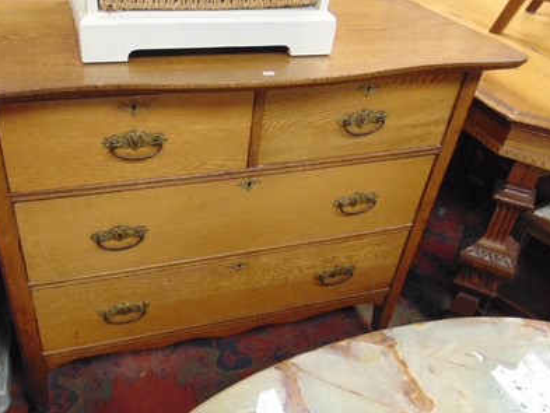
Prompt: What's the biggest dimension of the wooden drawer at (214,219) in meters?
Response: Around 0.82 m, longest side.

Prompt: Of the wooden drawer at (214,219) and the white painted stand at (195,24), which sits deeper in the scene?
Response: Probably the wooden drawer.

